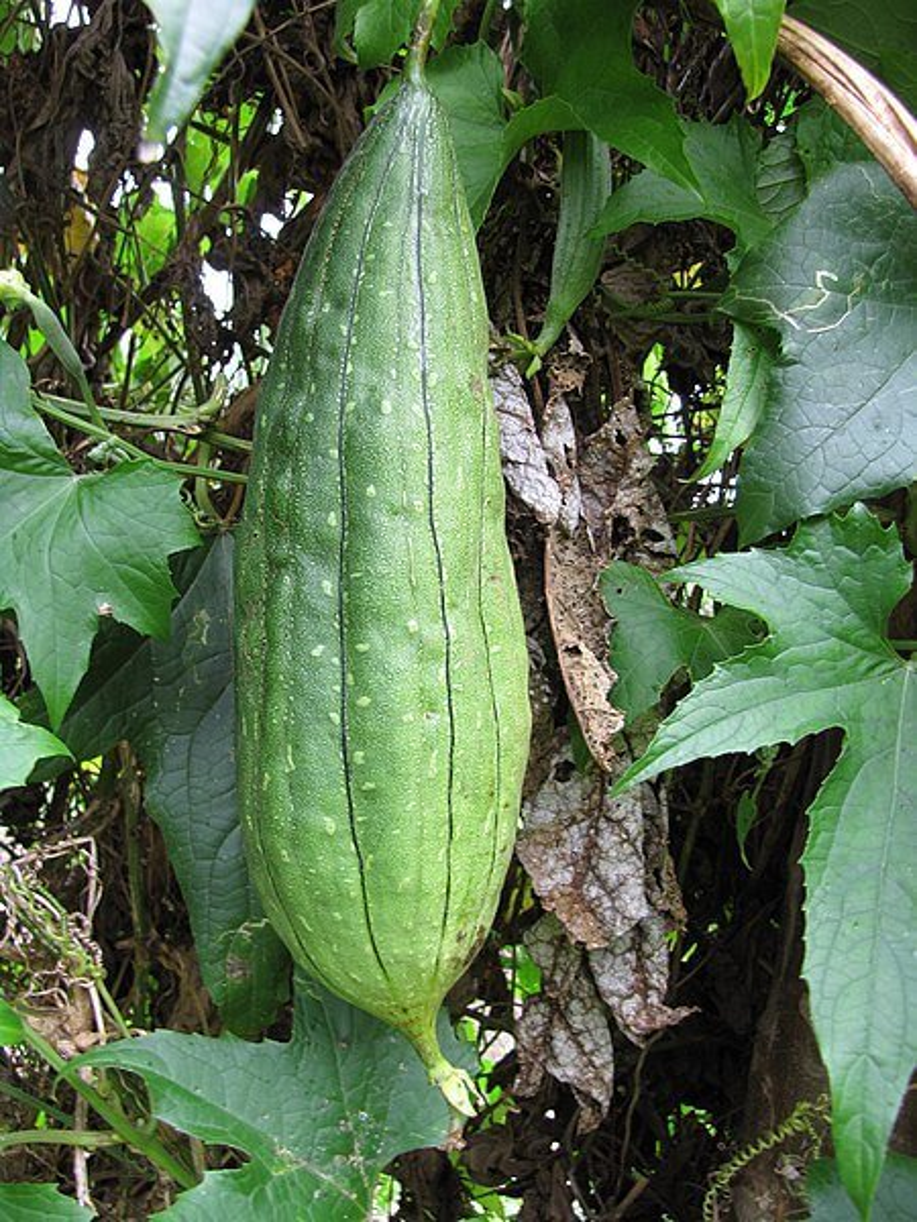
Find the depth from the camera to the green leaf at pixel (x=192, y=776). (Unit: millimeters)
638 millimeters or so.
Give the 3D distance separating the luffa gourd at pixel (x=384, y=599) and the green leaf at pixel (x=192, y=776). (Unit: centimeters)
Around 12.9 centimeters.
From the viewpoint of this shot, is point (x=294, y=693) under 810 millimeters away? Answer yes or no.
yes
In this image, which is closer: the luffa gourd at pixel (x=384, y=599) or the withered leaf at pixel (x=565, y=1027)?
The luffa gourd is the nearer one.
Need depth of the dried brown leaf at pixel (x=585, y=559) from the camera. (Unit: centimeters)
Maybe 63.5 centimeters.
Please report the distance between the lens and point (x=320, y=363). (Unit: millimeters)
It's 553 millimeters away.
